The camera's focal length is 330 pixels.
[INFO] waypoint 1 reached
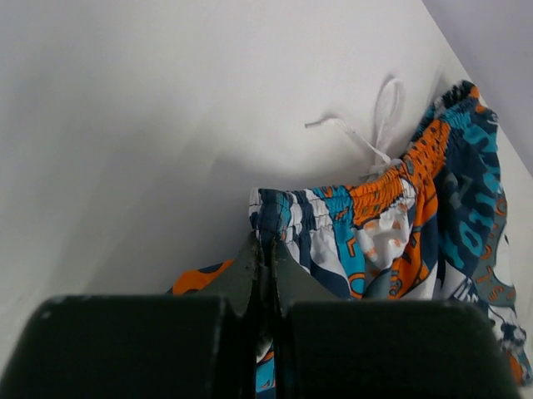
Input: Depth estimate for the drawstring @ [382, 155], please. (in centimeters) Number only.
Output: 25.5
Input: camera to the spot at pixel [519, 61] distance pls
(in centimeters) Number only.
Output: 27.6
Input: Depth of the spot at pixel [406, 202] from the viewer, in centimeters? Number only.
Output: 23.1
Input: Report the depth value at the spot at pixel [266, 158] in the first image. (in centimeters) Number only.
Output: 20.2
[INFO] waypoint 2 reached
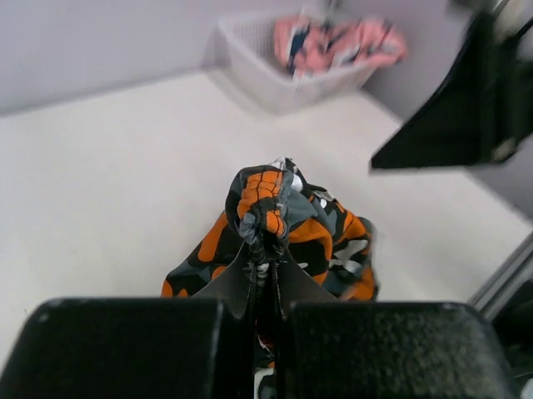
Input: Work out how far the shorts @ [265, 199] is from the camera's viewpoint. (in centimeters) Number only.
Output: 10.9
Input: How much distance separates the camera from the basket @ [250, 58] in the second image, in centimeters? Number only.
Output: 64.8
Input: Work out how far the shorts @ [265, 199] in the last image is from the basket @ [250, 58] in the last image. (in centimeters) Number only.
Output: 61.0
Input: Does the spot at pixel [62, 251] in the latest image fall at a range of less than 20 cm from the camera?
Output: No.
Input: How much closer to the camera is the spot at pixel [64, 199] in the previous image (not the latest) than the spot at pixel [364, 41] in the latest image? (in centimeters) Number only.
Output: 56.6
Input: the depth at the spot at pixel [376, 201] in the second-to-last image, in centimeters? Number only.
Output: 21.6
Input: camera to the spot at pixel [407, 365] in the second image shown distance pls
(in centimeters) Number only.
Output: 3.1
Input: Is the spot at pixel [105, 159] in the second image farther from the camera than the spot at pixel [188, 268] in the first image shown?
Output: Yes.
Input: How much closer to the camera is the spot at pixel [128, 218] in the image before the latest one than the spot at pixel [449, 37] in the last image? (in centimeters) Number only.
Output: 51.3
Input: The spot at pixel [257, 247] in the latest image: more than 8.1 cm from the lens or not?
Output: Yes.
